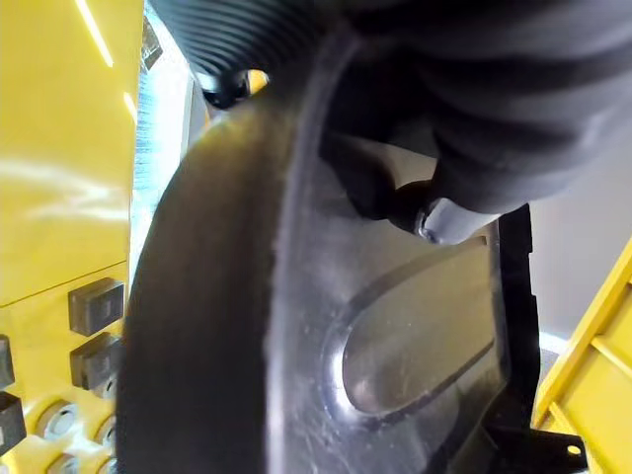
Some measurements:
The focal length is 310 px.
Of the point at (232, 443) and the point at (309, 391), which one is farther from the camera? The point at (309, 391)
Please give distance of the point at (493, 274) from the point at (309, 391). Approx. 17.6 centimeters
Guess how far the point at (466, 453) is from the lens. Approx. 15.1 centimeters
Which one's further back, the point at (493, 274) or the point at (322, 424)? The point at (493, 274)
